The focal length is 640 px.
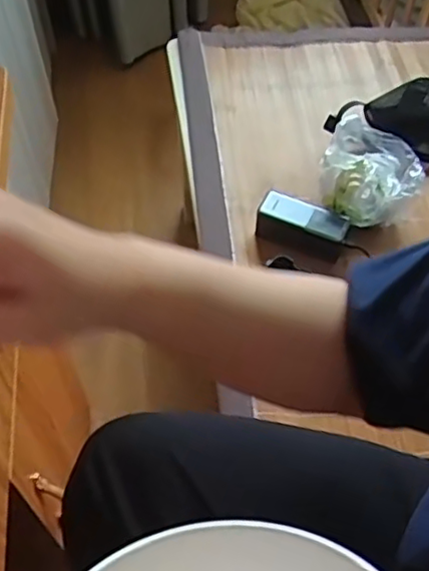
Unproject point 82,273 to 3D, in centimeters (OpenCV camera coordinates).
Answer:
(-6.0, -0.5, 30.4)

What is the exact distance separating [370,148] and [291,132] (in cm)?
18.9

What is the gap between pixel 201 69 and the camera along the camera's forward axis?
1.174 m

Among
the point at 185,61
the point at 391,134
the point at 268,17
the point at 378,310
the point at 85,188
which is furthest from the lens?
the point at 268,17

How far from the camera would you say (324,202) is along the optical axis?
3.048ft

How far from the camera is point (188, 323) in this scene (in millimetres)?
360

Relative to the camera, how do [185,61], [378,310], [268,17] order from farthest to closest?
[268,17]
[185,61]
[378,310]

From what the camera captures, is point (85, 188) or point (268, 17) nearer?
point (85, 188)

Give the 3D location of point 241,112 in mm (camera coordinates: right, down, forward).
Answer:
(47, -290, 1096)

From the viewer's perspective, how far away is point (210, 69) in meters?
1.183

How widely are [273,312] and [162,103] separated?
4.481 ft

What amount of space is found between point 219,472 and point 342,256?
0.451 meters

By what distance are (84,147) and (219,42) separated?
0.477m

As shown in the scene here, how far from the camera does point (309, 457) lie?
1.813 feet

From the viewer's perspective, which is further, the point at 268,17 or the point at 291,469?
the point at 268,17

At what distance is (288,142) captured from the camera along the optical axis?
107.4cm

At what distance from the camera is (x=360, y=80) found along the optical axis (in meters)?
1.126

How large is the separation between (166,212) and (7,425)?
1.024 m

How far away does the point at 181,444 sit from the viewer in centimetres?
53.5

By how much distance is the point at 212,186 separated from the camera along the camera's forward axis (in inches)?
38.81

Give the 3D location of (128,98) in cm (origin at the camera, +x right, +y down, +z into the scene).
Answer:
(-21.1, -46.6, 165.3)

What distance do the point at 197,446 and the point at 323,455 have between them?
0.117 metres
